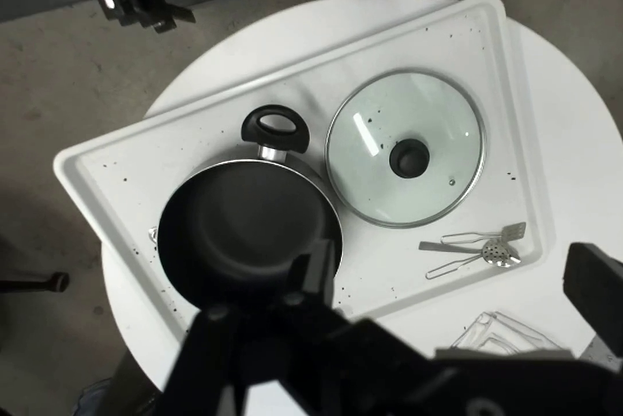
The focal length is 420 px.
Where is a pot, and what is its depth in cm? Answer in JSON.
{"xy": [248, 217], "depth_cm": 66.8}
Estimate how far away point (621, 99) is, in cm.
135.9
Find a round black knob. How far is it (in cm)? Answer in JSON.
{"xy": [409, 153], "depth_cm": 60.8}
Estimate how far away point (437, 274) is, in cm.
74.6
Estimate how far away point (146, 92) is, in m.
1.297
